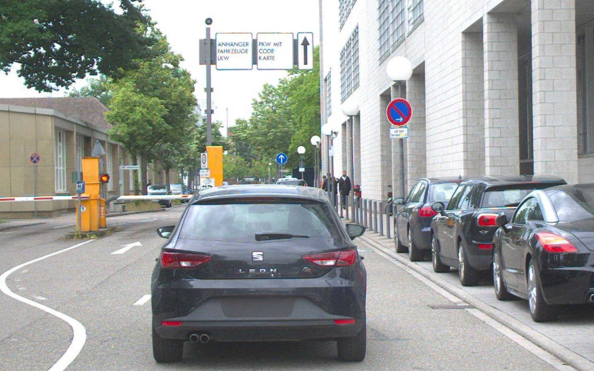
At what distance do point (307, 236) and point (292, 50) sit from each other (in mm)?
29250

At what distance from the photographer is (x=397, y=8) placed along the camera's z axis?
53371mm

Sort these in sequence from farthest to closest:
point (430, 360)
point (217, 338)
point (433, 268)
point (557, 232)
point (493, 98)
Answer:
point (493, 98) → point (433, 268) → point (557, 232) → point (430, 360) → point (217, 338)

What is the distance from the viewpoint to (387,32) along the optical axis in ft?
192

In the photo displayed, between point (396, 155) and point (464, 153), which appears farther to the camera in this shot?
point (396, 155)

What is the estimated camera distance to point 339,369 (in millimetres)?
11215

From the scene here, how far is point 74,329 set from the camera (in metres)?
14.2

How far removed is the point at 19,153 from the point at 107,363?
56.5m

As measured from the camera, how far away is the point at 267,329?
10.6m

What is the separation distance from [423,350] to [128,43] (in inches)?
1590

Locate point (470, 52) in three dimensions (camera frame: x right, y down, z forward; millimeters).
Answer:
(4170, -3182, 34084)

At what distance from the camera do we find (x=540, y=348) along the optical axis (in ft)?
41.6

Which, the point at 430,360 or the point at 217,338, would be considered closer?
the point at 217,338

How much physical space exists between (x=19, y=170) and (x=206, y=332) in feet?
189

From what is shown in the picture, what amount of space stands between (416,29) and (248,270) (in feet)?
125

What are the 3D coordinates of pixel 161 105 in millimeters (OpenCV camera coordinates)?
(-7468, -4339, 77870)

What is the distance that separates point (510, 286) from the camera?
16.9m

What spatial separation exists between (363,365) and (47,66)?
45127 mm

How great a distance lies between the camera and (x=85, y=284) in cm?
2033

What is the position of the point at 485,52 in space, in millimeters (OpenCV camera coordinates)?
(4459, -3128, 33572)

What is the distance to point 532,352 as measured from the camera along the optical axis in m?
12.4

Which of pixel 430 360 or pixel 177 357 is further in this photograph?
pixel 430 360

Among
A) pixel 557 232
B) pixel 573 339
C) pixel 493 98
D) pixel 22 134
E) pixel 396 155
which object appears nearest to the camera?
pixel 573 339
